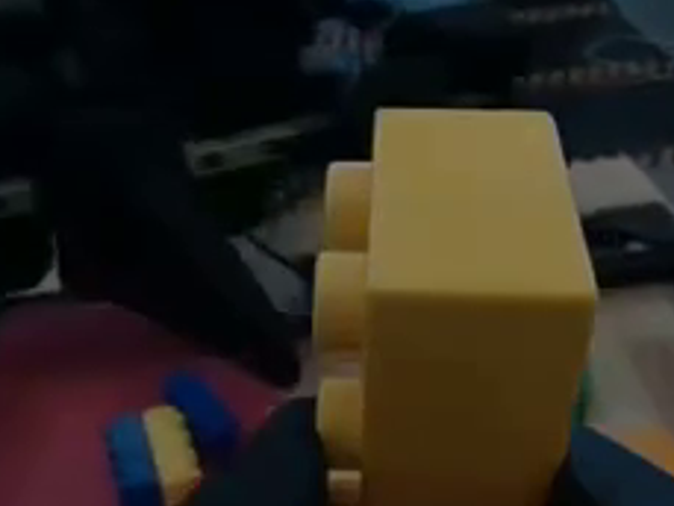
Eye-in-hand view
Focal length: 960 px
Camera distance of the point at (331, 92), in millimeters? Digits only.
280
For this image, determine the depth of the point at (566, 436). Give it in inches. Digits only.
3.4
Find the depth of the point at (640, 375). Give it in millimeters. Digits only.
639
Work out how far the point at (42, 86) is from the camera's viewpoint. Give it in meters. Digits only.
0.237
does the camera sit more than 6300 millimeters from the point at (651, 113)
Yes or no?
no
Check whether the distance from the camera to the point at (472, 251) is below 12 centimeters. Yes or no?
yes
